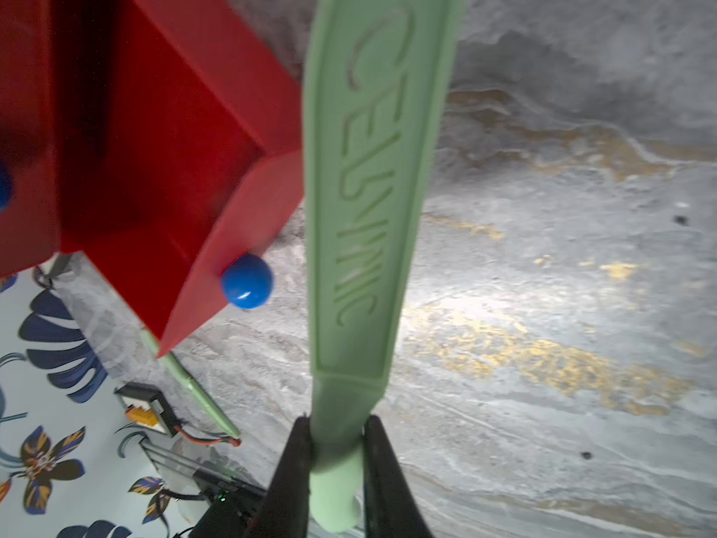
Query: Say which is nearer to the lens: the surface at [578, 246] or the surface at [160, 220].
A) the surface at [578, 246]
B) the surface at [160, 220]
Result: A) the surface at [578, 246]
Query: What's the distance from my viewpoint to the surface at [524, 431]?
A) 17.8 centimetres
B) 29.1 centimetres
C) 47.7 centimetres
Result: A) 17.8 centimetres
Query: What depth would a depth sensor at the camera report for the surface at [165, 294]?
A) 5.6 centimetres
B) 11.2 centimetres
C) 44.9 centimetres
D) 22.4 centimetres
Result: D) 22.4 centimetres
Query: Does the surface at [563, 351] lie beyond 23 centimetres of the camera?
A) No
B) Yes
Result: A) No
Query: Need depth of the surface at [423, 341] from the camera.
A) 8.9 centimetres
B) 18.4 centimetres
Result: B) 18.4 centimetres
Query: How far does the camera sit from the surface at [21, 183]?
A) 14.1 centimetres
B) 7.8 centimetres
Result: A) 14.1 centimetres
